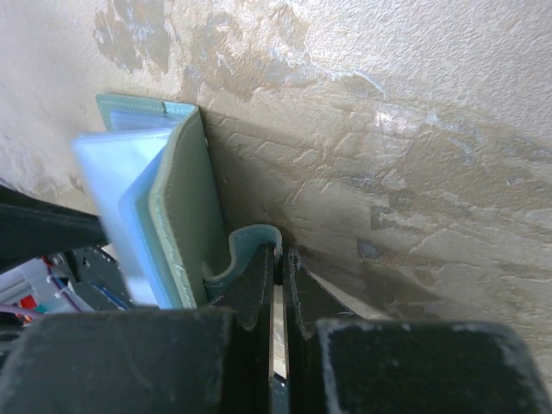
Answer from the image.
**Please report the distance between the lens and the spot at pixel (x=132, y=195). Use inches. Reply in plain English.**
The depth is 4.2 inches.

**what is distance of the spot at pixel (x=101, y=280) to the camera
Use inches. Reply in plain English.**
That's 14.0 inches.

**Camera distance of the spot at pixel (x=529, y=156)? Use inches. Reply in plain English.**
3.2 inches.

